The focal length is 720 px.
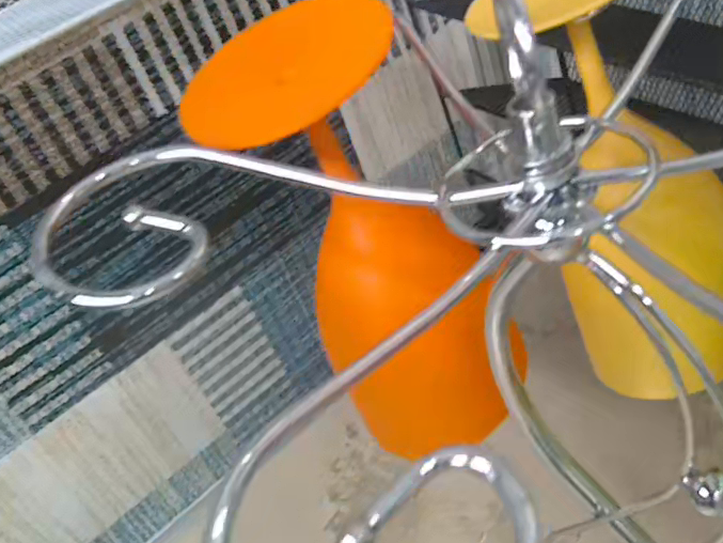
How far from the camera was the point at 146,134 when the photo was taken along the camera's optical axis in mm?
532

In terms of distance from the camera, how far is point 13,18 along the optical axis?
410 mm

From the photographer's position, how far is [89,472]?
0.598m

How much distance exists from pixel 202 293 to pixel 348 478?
181 mm

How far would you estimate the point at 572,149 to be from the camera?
175mm

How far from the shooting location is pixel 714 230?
0.885 feet

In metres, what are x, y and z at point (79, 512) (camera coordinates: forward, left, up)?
(0.606, 0.222, -0.180)

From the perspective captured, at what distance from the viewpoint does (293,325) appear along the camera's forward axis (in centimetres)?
65.7

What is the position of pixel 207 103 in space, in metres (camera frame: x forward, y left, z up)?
(0.246, 0.050, 0.052)

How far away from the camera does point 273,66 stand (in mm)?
246

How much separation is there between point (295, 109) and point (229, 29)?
35.0 cm

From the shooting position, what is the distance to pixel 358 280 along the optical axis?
11.03 inches

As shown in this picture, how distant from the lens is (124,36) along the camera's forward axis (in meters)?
0.503

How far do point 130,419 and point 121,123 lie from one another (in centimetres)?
22.3

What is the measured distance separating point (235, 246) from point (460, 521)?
26.8cm

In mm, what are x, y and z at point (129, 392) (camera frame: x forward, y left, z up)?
(592, 179, -89)
